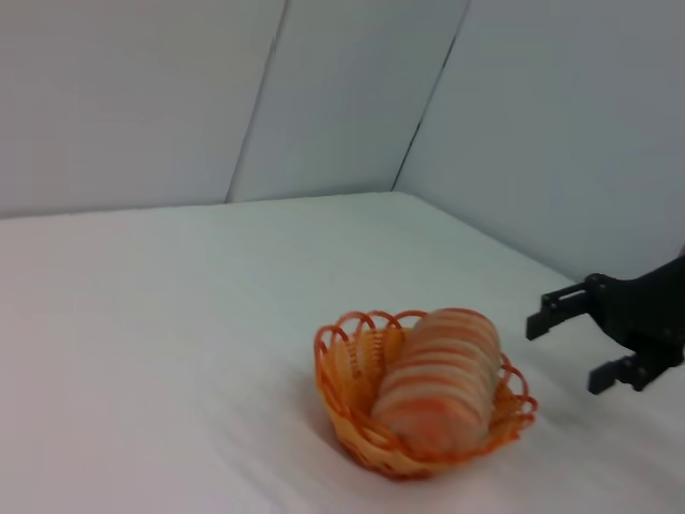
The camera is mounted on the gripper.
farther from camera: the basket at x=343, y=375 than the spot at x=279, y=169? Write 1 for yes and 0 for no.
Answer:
0
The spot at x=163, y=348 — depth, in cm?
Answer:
40.2 cm
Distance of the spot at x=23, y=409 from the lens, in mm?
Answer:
315 mm
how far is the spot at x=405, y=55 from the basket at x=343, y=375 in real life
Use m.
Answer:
0.538 m
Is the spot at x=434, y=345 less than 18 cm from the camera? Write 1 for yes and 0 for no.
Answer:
0
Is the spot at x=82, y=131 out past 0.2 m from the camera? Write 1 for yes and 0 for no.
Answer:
1
